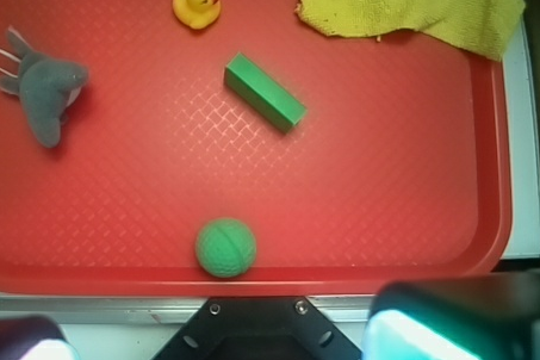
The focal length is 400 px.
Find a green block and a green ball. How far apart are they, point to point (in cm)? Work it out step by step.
Green block: at (265, 91), depth ≈ 25.6 cm
Green ball: at (225, 246), depth ≈ 24.6 cm
Gap across the image ≈ 10.3 cm
Depth gap = 25.6 - 24.6 = 1.0 cm
Distance = √(gap across the image² + depth gap²) = √(10.3² + 1.0²) = 10.3 cm
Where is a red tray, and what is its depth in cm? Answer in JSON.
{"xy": [402, 208], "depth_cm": 28.2}
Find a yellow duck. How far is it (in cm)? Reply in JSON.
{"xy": [197, 5], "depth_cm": 27.1}
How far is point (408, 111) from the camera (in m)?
0.28
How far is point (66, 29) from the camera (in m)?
0.29
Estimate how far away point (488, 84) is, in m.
0.28
